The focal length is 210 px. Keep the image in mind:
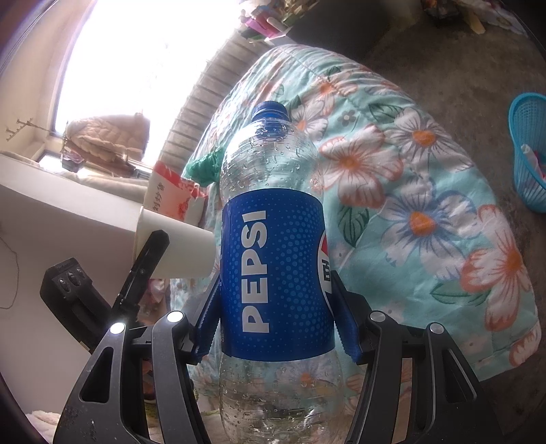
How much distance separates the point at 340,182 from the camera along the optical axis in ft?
0.492

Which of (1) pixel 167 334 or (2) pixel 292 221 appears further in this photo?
(2) pixel 292 221

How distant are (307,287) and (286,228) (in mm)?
26

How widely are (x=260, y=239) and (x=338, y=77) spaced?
0.186 meters

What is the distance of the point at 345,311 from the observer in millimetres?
79

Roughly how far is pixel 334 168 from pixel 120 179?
5.647 ft

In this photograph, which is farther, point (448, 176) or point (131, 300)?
point (131, 300)

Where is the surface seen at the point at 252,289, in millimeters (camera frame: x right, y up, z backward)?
(-11, -26, -81)

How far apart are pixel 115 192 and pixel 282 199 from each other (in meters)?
1.666

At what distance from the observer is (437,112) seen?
0.487 meters

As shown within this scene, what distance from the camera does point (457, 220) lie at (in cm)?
8.4

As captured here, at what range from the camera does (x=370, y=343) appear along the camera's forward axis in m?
0.065

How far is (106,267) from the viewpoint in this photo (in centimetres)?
113.7

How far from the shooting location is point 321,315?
0.275ft

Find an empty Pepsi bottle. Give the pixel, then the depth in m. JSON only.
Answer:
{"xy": [273, 273], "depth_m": 0.082}

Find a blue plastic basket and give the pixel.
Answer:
(528, 154)

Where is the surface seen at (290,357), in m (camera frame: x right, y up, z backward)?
(0.005, -0.055, -0.074)

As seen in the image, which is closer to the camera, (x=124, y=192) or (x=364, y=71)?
(x=364, y=71)

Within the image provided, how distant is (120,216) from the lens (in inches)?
45.25

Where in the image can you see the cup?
[177,249]
